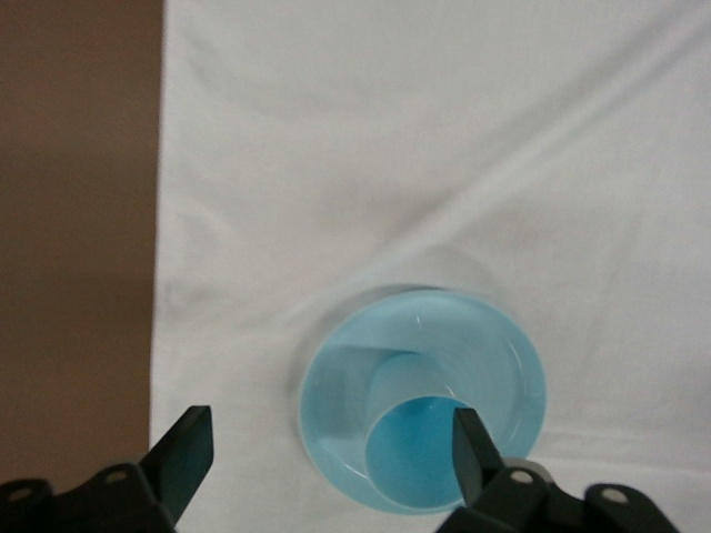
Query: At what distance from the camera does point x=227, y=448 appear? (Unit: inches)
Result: 13.1 in
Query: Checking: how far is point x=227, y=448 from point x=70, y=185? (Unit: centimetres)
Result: 21.9 cm
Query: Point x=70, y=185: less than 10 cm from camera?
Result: no
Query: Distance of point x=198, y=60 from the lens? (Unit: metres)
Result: 0.270 m
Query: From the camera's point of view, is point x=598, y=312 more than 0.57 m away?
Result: no
